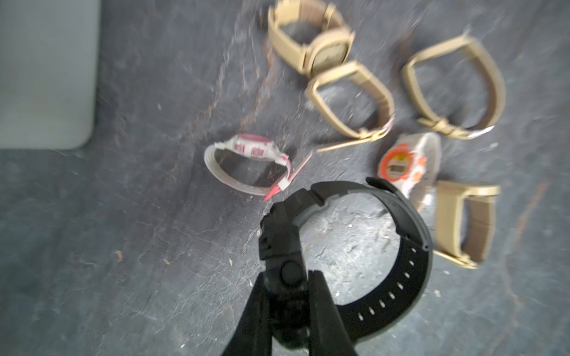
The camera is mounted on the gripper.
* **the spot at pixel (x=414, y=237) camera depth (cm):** 12
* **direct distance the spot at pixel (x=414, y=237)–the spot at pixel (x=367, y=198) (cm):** 6
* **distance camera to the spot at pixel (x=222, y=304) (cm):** 17
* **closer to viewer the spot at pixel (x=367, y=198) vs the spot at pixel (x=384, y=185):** spot at pixel (x=384, y=185)
